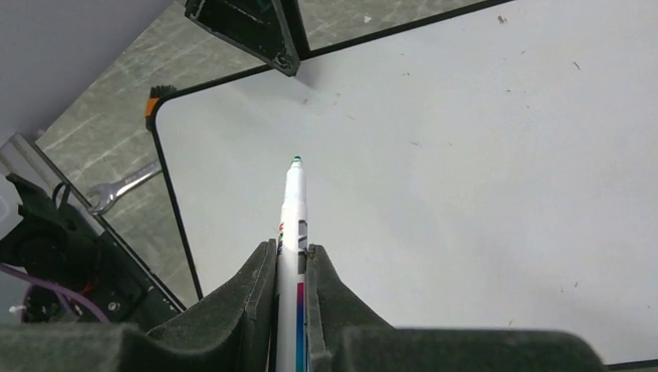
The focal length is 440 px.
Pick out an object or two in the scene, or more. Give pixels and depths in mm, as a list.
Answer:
- marker (291, 220): 151 mm

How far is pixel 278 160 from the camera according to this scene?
1.161ft

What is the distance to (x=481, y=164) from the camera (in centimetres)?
32.6

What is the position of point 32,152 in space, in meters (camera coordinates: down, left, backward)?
(-0.051, 0.458, -0.649)

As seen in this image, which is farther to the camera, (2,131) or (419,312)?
(2,131)

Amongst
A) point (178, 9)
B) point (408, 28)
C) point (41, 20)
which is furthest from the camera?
point (178, 9)

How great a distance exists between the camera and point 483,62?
0.317m

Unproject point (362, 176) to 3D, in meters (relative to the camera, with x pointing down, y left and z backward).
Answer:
(-0.007, -0.025, -0.344)

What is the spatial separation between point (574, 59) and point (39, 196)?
0.506 m

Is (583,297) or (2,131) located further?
(2,131)

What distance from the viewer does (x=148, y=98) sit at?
2.100ft

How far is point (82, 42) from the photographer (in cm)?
68.0

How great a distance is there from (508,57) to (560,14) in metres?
0.042

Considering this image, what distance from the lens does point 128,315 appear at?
0.490 metres

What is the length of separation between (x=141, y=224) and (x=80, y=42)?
343 mm

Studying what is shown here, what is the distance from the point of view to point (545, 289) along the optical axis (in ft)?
1.076

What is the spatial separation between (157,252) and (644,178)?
48.9 cm

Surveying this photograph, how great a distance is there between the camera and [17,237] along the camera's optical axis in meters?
0.402
